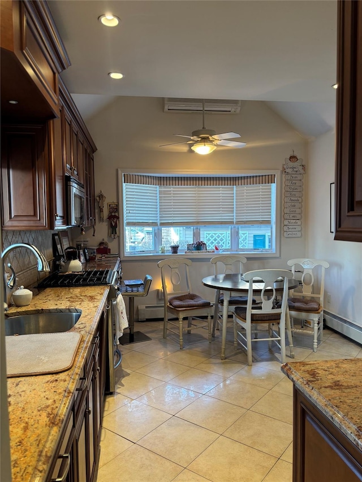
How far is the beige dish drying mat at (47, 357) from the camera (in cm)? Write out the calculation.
Opposite edges: (5, 356), (77, 351)
Real size ≈ 29.5 cm
Size in the image = √((77 − 5)² + (356 − 351)²) = 72 px
Focal length ≈ 340 px
Distance from the camera = focal length × real size ÷ size in the image = 340 × 29.5 ÷ 72 = 139.3 cm
